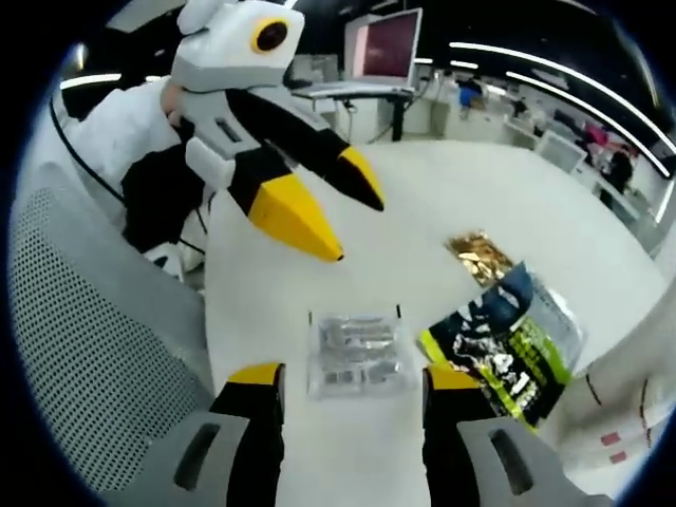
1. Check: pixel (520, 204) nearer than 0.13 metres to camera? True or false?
false
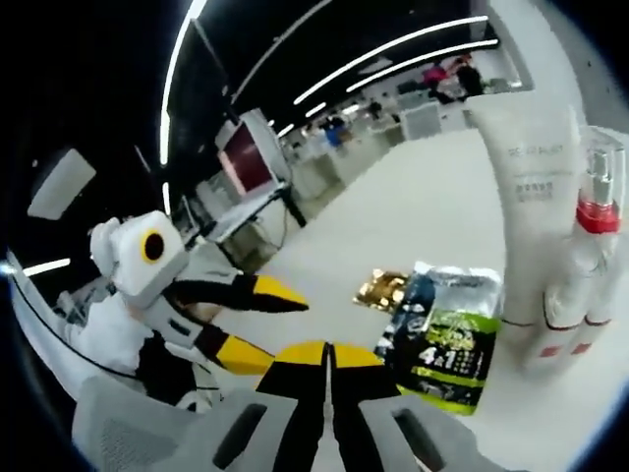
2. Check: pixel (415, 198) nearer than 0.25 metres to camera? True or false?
false
